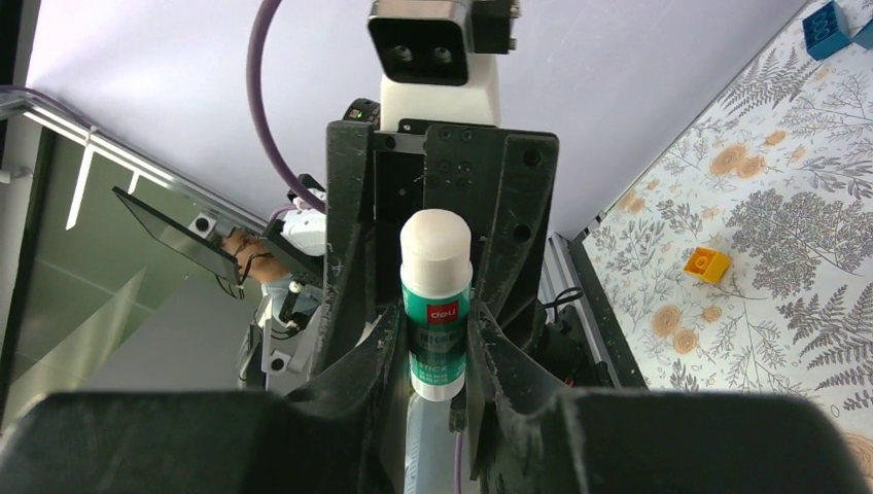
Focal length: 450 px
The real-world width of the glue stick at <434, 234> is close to 2 centimeters.
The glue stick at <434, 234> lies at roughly 11 centimeters from the camera.
